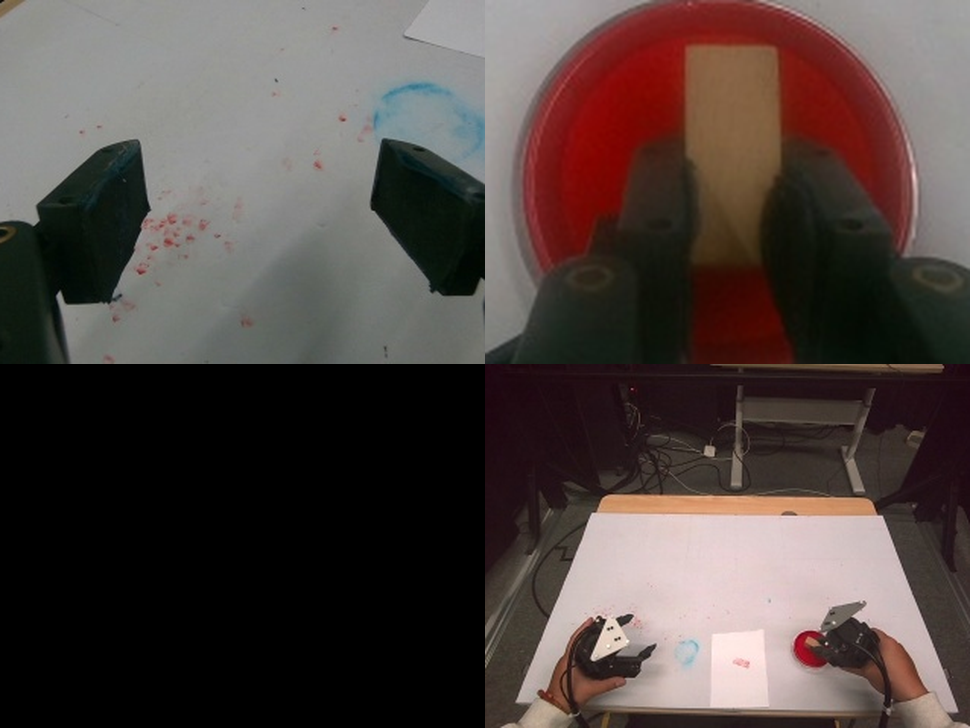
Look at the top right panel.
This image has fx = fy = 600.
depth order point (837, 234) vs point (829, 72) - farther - point (829, 72)
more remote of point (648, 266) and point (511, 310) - point (511, 310)
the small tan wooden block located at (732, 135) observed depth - 93 mm
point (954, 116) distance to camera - 141 mm
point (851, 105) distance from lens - 124 mm
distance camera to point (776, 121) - 94 mm
